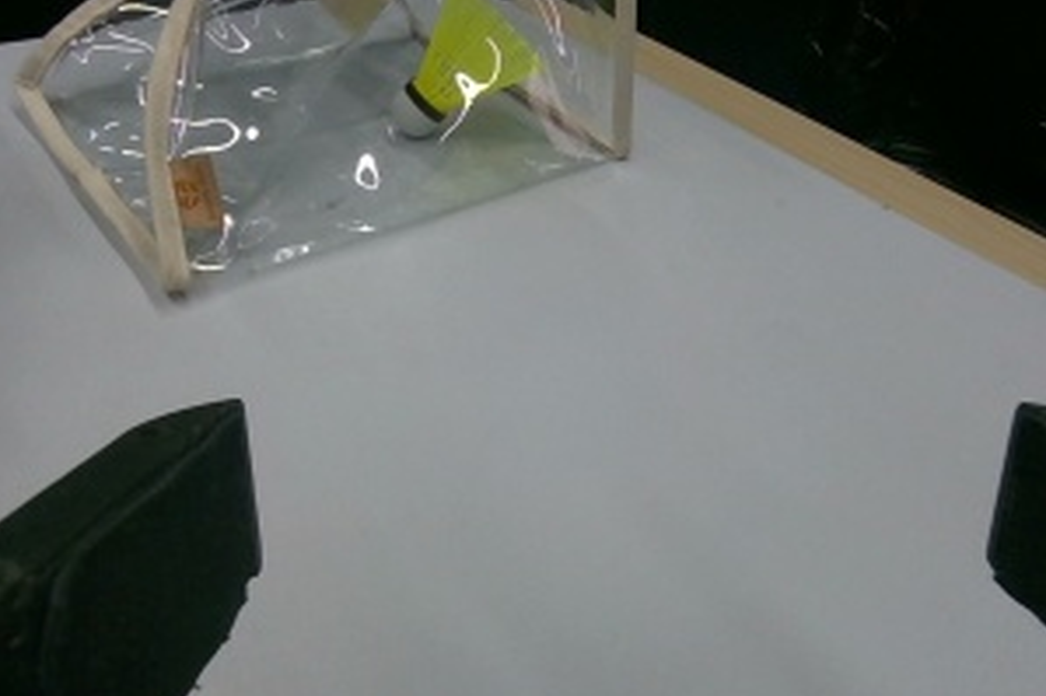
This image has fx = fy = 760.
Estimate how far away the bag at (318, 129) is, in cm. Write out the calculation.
Physical size ≈ 29.9 cm
Opposite edges: (36, 129), (627, 129)
Size in the image = 627 - 36 = 591 px
Distance from the camera = focal length * physical size / size in the image = 760 * 29.9 / 591 = 38.5 cm
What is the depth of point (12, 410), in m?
0.256
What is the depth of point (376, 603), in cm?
21.9
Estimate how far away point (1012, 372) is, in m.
0.317
